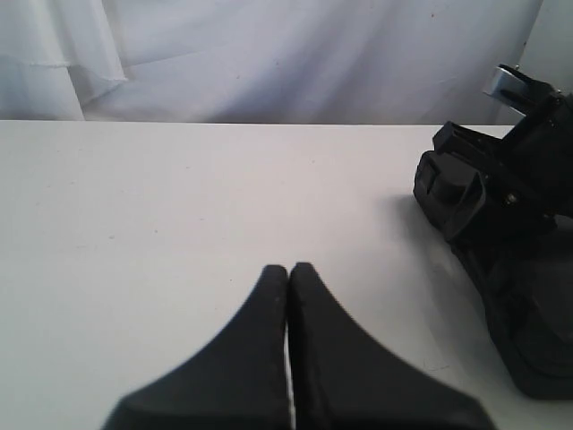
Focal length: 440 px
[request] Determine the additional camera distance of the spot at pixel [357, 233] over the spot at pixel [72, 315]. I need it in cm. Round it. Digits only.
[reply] 10
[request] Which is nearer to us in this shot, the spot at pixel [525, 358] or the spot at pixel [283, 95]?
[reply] spot at pixel [525, 358]
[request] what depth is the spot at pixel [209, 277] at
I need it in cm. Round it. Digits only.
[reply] 39
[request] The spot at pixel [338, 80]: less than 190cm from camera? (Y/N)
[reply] Y
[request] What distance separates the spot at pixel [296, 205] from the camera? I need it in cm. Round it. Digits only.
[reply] 49
